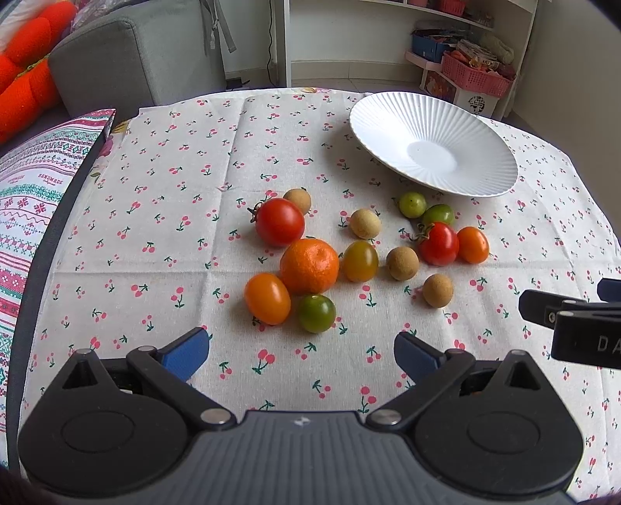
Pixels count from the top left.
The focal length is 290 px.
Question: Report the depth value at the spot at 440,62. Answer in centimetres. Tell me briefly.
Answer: 91.8 cm, roughly.

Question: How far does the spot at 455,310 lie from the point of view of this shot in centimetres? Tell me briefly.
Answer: 21.4 cm or so.

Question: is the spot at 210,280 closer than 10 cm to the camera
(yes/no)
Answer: no

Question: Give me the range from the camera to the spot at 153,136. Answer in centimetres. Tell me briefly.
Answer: 34.6 cm, roughly.

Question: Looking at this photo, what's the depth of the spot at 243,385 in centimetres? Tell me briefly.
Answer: 18.4 cm or so.

